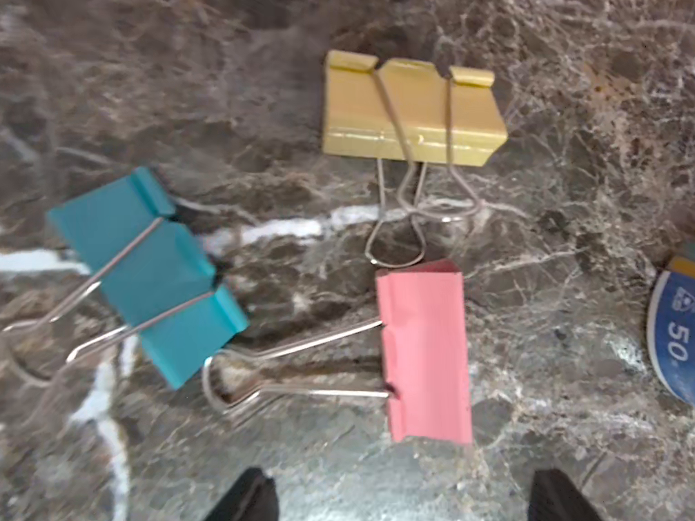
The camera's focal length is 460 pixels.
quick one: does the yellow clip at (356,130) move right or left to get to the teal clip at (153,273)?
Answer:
left
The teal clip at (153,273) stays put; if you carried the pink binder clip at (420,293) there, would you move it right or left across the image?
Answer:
left
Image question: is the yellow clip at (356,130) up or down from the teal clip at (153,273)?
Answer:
up
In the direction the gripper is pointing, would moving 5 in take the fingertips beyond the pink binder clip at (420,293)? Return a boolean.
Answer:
true
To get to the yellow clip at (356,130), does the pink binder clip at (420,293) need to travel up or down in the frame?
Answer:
up
